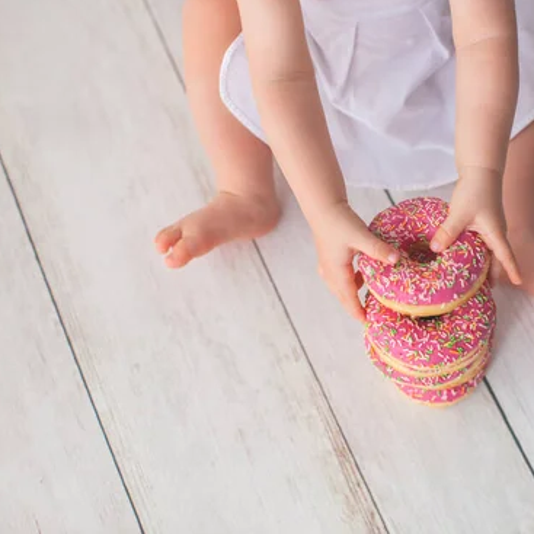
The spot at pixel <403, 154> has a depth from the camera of 1095 mm.
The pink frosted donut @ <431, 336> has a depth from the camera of 974 mm.
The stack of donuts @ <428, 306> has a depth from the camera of 942 mm.
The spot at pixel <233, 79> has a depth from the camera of 1066 mm.
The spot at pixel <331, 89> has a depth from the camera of 1060 mm.
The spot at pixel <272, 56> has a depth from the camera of 970 mm.
